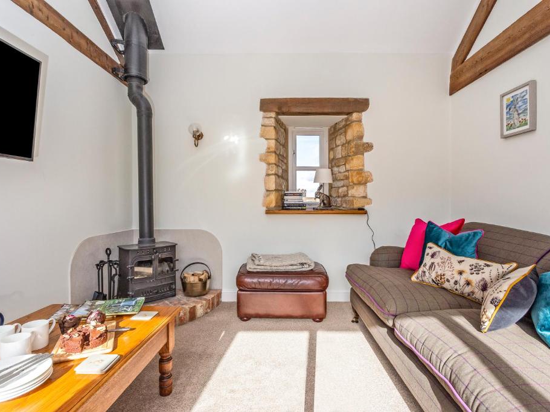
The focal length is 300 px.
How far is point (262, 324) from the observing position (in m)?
2.61

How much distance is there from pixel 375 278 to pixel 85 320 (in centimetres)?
180

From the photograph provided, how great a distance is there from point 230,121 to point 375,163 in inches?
63.8

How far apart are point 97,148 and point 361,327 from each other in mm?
2796

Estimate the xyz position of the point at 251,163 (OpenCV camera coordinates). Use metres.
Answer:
(-0.25, -0.46, 3.28)

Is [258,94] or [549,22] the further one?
[258,94]

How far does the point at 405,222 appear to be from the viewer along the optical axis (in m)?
3.25

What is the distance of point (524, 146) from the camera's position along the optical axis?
2.21m

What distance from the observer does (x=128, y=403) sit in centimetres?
158

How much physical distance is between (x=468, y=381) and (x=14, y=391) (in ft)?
4.82

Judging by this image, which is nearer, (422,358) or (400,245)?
(422,358)

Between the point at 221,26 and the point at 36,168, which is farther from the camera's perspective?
the point at 221,26

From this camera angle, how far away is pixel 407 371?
148cm

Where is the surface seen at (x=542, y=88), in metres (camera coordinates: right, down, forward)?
(1.83, -0.81, 2.03)

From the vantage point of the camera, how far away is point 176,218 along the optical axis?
3321 mm

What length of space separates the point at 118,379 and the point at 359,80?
325 centimetres

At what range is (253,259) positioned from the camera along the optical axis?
289cm

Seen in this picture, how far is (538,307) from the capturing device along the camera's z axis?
132 cm

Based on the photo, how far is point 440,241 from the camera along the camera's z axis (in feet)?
7.30

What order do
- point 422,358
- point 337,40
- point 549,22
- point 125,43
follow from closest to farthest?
point 422,358, point 549,22, point 125,43, point 337,40

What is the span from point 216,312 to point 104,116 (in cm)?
213

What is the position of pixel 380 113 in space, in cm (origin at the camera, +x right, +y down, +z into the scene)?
(113, -100, 323)

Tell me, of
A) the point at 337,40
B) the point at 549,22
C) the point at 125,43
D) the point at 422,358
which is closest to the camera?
the point at 422,358
